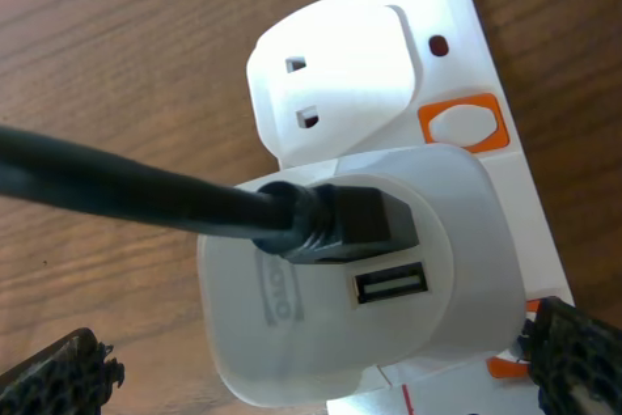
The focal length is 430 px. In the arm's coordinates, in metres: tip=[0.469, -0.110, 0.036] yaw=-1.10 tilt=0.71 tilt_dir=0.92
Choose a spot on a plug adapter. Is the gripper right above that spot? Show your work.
Plug adapter: at (330, 289)
Spot straight below the gripper: (299, 352)
Error right in the picture ≈ 0.011 m
Error up in the picture ≈ 0.013 m
Picture right, in the arm's axes = (cos(yaw), sin(yaw)) = (cos(-1.10), sin(-1.10)) = (0.454, -0.891)
Picture up, in the arm's axes = (-sin(yaw), cos(yaw)) = (0.891, 0.454)
Move = error right × picture right + error up × picture up = 0.011 × (0.454, -0.891) + 0.013 × (0.891, 0.454) = (0.017, -0.004) m
New position = tip + move = (0.469, -0.110) + (0.017, -0.004) = (0.486, -0.114) m
Length of the move = √(0.017² + (-0.004)²) = 0.017 m
Lined up (within 0.02 m)? 0.017 < 0.02, so yes
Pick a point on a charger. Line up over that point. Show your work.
Charger: at (81, 178)
Spot straight below the gripper: (299, 352)
Error right in the picture ≈ 0.010 m (as if seen from straight overhead; perspective puts the point's pixel left of the landing spot)
Error up in the picture ≈ 0.022 m
Picture right, in the arm's axes = (cos(yaw), sin(yaw)) = (cos(-1.10), sin(-1.10)) = (0.454, -0.891)
Picture up, in the arm's axes = (-sin(yaw), cos(yaw)) = (0.891, 0.454)
Move = error right × picture right + error up × picture up = 0.010 × (0.454, -0.891) + 0.022 × (0.891, 0.454) = (0.024, 0.001) m
New position = tip + move = (0.469, -0.110) + (0.024, 0.001) = (0.493, -0.109) m
Length of the move = √(0.024² + 0.001²) = 0.024 m
Already lined up (within 0.02 m)? 0.024 ≥ 0.02, so no
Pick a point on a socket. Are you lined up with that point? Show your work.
Socket: at (410, 54)
Spot straight below the gripper: (299, 352)
Error right in the picture ≈ 0.027 m
Error up in the picture ≈ 0.075 m
Picture right, in the arm's axes = (cos(yaw), sin(yaw)) = (cos(-1.10), sin(-1.10)) = (0.454, -0.891)
Picture up, in the arm's axes = (-sin(yaw), cos(yaw)) = (0.891, 0.454)
Move = error right × picture right + error up × picture up = 0.027 × (0.454, -0.891) + 0.075 × (0.891, 0.454) = (0.079, 0.010) m
New position = tip + move = (0.469, -0.110) + (0.079, 0.010) = (0.548, -0.100) m
Length of the move = √(0.079² + 0.010²) = 0.080 m
Lined up (within 0.02 m)? 0.080 ≥ 0.02, so no
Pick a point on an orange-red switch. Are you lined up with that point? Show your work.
Orange-red switch: at (460, 123)
Spot straight below the gripper: (299, 352)
Error right in the picture ≈ 0.038 m
Error up in the picture ≈ 0.056 m
Picture right, in the arm's axes = (cos(yaw), sin(yaw)) = (cos(-1.10), sin(-1.10)) = (0.454, -0.891)
Picture up, in the arm's axes = (-sin(yaw), cos(yaw)) = (0.891, 0.454)
Move = error right × picture right + error up × picture up = 0.038 × (0.454, -0.891) + 0.056 × (0.891, 0.454) = (0.067, -0.008) m
New position = tip + move = (0.469, -0.110) + (0.067, -0.008) = (0.536, -0.118) m
Length of the move = √(0.067² + (-0.008)²) = 0.067 m
Lined up (within 0.02 m)? 0.067 ≥ 0.02, so no
